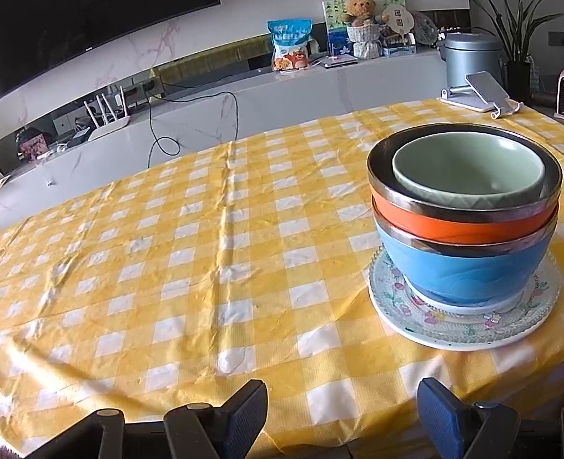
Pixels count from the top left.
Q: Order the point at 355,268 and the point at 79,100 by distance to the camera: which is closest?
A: the point at 355,268
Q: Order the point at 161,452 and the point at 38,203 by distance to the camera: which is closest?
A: the point at 161,452
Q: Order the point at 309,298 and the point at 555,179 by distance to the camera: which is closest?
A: the point at 555,179
